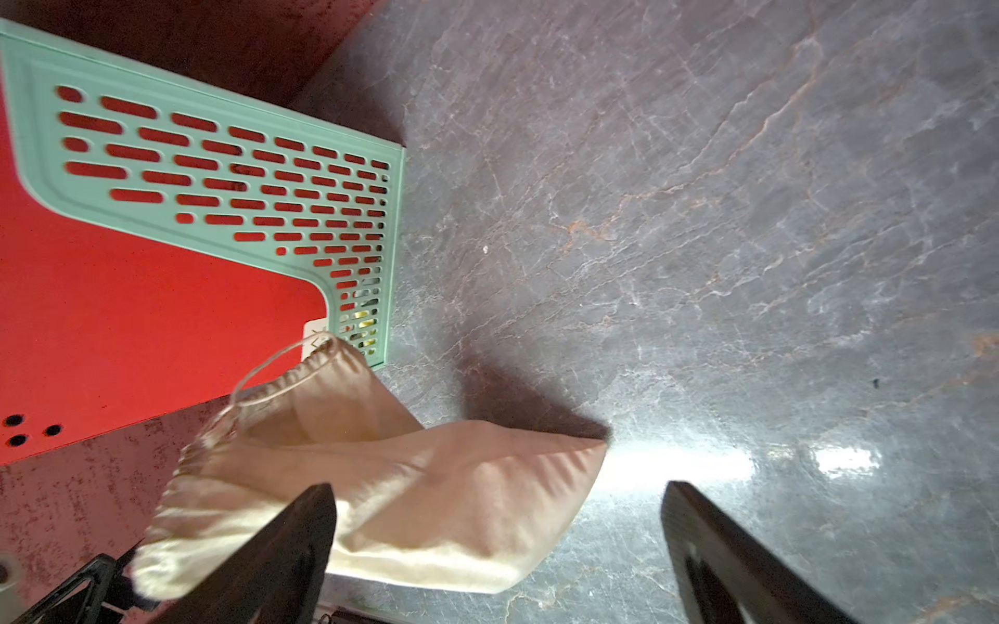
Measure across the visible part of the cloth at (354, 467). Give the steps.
Actual size ≈ 29.4 cm
Opposite edges: (176, 471), (602, 462)
Apparent size = √((602 - 176)² + (471 - 462)²) = 426 px
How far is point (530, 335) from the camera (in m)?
0.35
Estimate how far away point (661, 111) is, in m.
0.27
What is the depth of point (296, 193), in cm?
31.1
